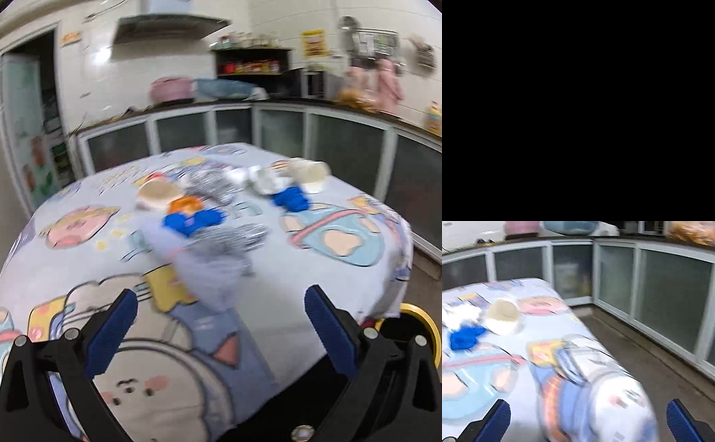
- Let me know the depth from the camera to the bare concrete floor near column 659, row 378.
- 104.7 cm
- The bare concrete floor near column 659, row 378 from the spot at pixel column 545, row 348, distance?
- 91.4 cm
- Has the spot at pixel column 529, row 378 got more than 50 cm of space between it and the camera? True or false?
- False
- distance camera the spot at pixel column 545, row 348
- 32.6 cm
